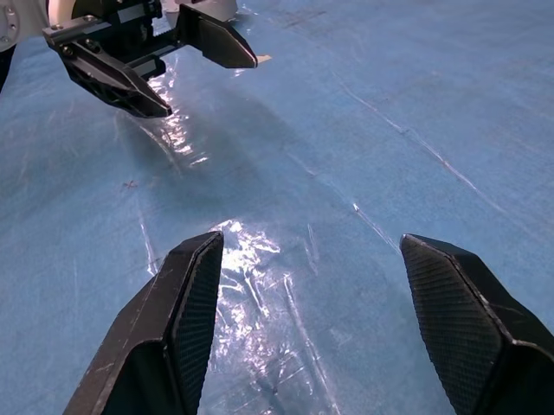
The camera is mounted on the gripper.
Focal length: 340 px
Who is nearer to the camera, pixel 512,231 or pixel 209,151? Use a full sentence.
Between pixel 512,231 and pixel 209,151, the one more in the foreground is pixel 512,231.
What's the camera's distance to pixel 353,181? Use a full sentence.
The distance between the lens and pixel 353,181 is 0.201 meters.
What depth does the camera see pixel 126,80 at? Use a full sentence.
The camera is separated from pixel 126,80 by 0.183 meters.
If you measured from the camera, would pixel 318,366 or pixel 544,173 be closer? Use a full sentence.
Of pixel 318,366 and pixel 544,173, the camera is closer to pixel 318,366.
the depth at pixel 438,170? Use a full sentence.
The distance between the lens and pixel 438,170 is 0.192 meters.
